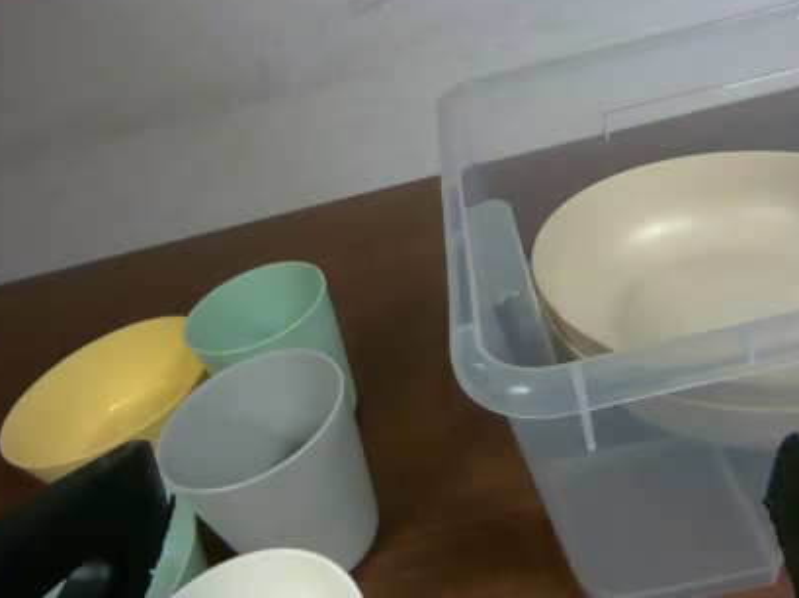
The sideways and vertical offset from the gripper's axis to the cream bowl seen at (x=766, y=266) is 6.4 in right and 3.6 in down.
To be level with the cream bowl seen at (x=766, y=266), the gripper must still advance 9.5 in.
